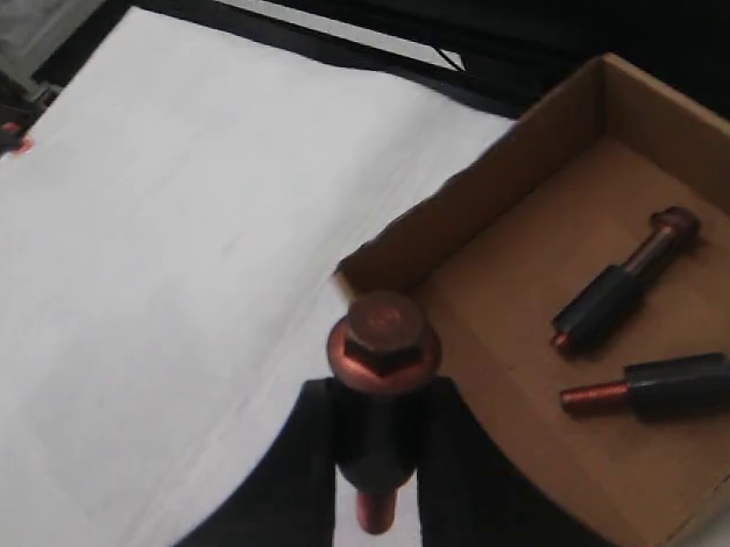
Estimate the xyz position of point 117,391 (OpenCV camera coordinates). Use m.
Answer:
(-0.148, 0.070, 0.352)

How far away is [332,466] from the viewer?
0.302ft

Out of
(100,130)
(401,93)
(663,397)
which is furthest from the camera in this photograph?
(100,130)

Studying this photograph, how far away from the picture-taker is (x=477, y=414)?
0.252m

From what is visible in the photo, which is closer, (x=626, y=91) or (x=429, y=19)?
(x=626, y=91)

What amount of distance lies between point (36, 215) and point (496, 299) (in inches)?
15.97

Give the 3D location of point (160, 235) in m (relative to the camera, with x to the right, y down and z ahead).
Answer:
(-0.143, -0.027, 0.406)

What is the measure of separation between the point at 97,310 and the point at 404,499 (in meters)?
0.258

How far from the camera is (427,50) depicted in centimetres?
38.4

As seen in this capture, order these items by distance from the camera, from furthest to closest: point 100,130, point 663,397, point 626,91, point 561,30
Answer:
point 100,130 → point 561,30 → point 626,91 → point 663,397

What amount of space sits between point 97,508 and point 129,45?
1.410 feet

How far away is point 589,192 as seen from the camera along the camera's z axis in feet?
0.904

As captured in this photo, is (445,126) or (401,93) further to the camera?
(401,93)

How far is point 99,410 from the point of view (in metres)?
0.351

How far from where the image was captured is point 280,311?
32.3 cm

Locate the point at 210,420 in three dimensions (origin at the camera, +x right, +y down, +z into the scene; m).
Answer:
(-0.082, 0.077, 0.310)

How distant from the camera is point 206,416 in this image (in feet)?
1.026

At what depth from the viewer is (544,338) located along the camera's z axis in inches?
10.02

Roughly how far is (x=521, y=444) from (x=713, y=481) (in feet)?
0.223

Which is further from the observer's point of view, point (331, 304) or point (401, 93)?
point (401, 93)

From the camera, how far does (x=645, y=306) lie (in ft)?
0.798

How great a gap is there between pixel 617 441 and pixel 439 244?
0.379ft

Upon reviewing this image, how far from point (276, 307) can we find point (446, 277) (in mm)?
99
